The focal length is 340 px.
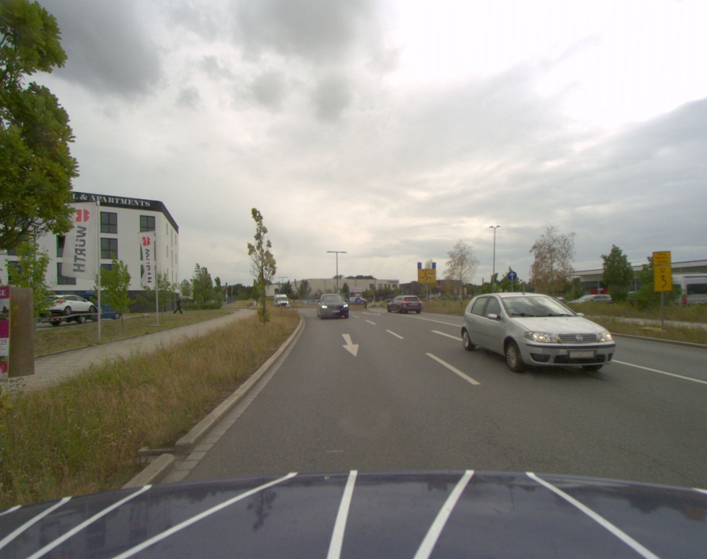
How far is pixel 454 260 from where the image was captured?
135 ft

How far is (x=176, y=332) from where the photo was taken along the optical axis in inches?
593

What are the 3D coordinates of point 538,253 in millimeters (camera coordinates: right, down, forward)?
(14597, -1982, 27269)

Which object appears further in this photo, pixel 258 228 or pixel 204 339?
pixel 258 228

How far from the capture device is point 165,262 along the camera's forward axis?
151 feet

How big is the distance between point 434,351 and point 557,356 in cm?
420

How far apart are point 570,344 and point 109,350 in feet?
39.3

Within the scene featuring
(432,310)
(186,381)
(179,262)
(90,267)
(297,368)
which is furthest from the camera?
(179,262)

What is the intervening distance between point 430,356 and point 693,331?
9606mm

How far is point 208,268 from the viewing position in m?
54.7

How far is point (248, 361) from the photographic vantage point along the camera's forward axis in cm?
795

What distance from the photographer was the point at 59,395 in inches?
212

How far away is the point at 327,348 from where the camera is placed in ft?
35.2

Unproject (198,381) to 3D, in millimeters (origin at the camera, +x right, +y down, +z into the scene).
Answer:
(-2677, 1758, 5840)

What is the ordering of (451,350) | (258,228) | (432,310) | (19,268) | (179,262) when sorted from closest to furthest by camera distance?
(451,350), (258,228), (432,310), (19,268), (179,262)

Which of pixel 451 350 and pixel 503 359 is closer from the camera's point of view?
pixel 503 359

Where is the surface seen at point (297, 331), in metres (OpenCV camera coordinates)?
(-2.47, 2.33, 15.08)

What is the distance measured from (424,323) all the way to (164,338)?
12.2 metres

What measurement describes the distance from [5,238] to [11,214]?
232mm

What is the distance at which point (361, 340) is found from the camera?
12147mm

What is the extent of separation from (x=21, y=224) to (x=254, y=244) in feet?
42.3

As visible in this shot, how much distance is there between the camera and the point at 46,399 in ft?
16.2

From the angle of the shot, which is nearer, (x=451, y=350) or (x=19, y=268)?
(x=451, y=350)
